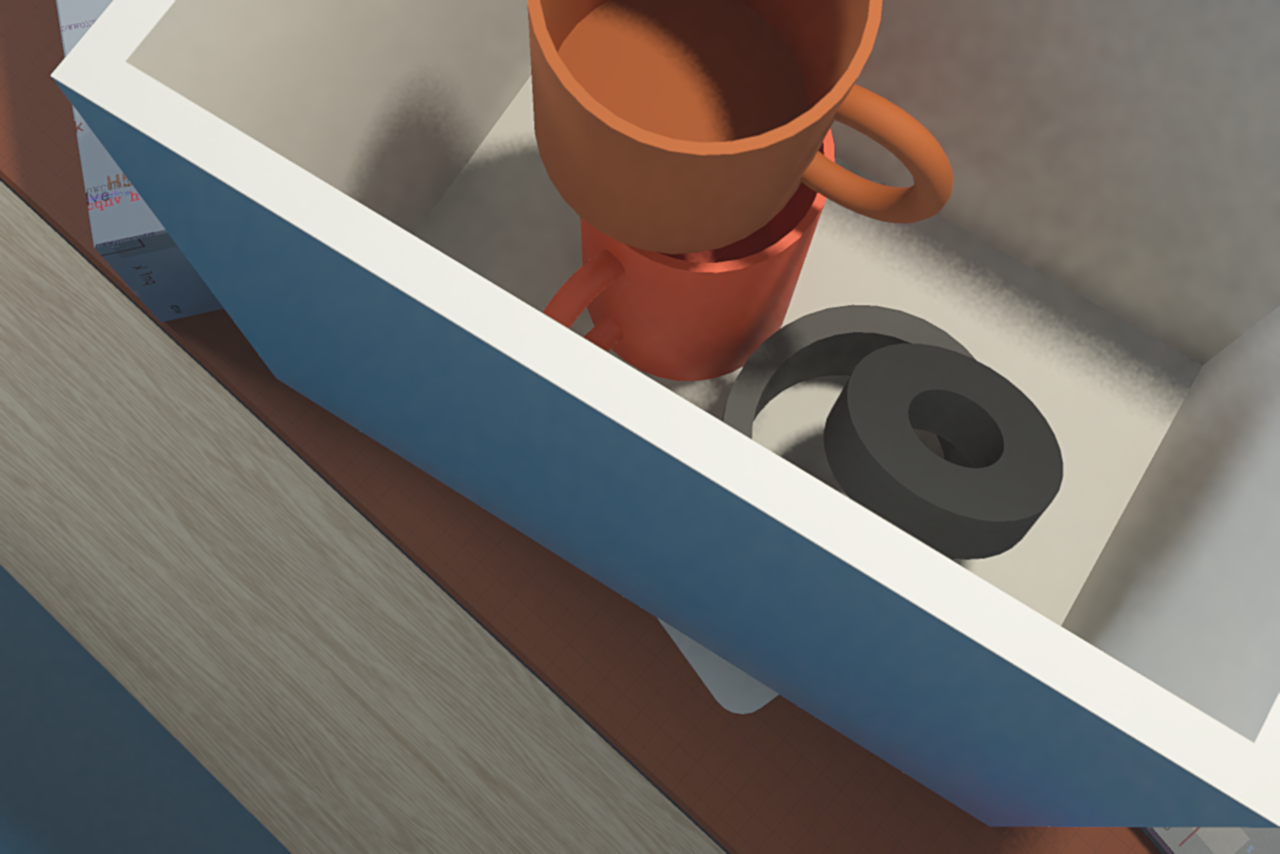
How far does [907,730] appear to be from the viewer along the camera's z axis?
41.5 cm

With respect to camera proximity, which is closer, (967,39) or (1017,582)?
(967,39)

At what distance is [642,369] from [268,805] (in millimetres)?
895

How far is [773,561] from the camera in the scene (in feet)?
1.06

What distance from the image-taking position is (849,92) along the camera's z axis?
1.144 feet

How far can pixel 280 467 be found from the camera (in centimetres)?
135.5

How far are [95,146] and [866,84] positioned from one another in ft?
0.86

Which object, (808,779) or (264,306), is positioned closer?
(264,306)

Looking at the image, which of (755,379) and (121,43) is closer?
(121,43)

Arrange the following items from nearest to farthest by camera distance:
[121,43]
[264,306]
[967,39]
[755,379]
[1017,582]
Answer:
[121,43], [264,306], [967,39], [755,379], [1017,582]

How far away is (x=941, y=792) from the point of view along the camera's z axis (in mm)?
481

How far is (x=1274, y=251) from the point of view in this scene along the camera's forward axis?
1.461 ft

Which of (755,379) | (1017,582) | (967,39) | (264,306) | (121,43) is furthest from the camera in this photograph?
(1017,582)

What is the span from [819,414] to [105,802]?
619mm

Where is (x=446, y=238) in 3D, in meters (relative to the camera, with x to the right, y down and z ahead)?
(-0.073, -0.071, 0.537)

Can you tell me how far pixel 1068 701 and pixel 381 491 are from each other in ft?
0.96

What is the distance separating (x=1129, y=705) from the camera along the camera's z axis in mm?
280

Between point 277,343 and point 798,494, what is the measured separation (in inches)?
8.84

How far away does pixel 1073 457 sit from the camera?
0.52 meters

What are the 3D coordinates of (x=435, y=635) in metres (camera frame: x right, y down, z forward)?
(-0.190, 0.193, 1.315)

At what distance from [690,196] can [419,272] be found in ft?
0.30

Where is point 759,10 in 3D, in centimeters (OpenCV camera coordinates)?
(3.6, -12.5, 42.8)

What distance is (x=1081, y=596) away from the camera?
499 mm
